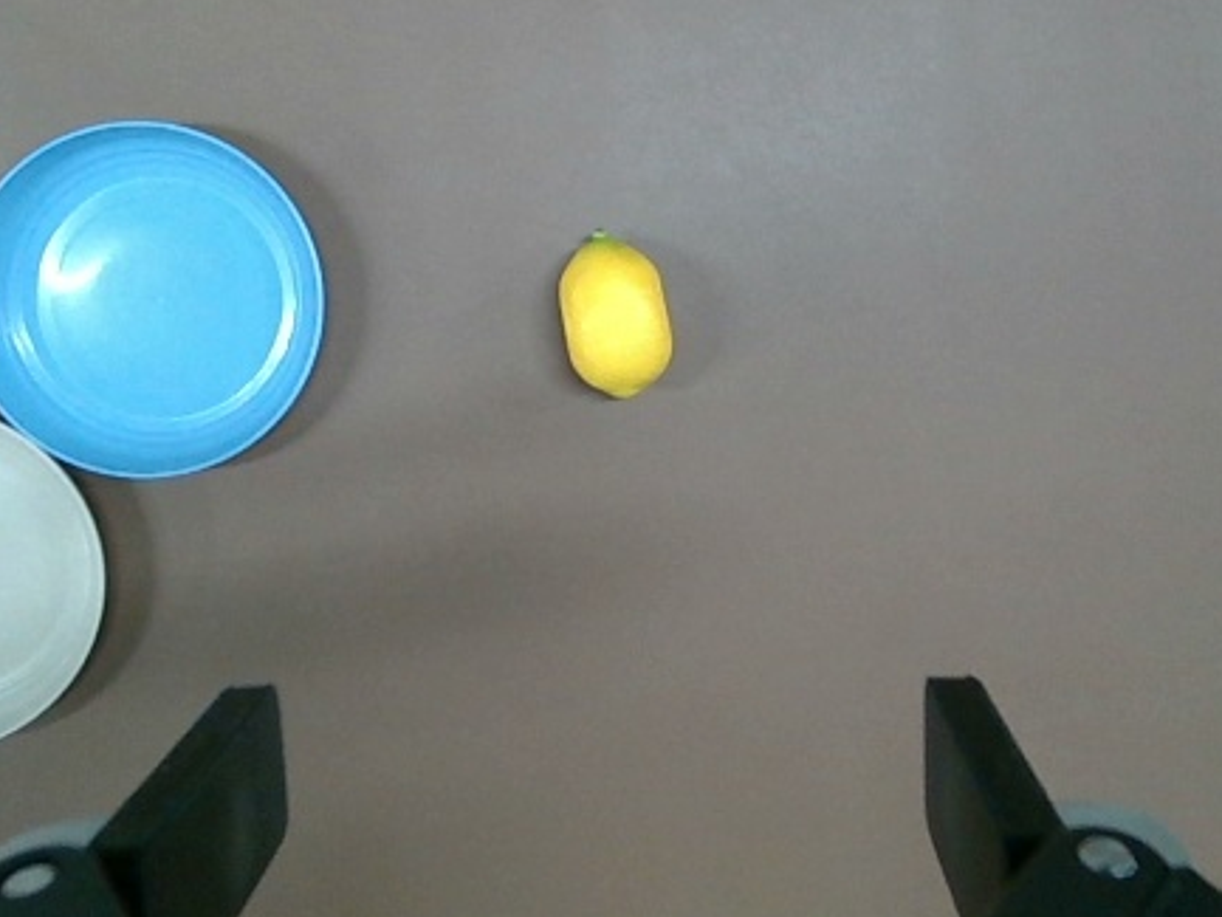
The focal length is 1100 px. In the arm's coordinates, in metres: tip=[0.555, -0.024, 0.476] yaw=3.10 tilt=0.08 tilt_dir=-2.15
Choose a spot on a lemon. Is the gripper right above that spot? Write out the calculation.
Lemon: at (613, 320)
Spot straight below the gripper: (616, 374)
Offset right in the picture ≈ -0.001 m
Offset up in the picture ≈ 0.029 m
Picture right, in the arm's axes = (cos(yaw), sin(yaw)) = (cos(3.10), sin(3.10)) = (-0.999, 0.042)
Picture up, in the arm's axes = (-sin(yaw), cos(yaw)) = (-0.042, -0.999)
Move = offset right * picture right + offset up * picture up = -0.001 * (-0.999, 0.042) + 0.029 * (-0.042, -0.999) = (0.000, -0.029) m
Target = tip + move = (0.555, -0.024) + (0.000, -0.029) = (0.555, -0.053) m
Length of the move = sqrt(0.000^2 + (-0.029)^2) = 0.029 m
Lined up (within 0.02 m)? 0.029 >= 0.02, so no
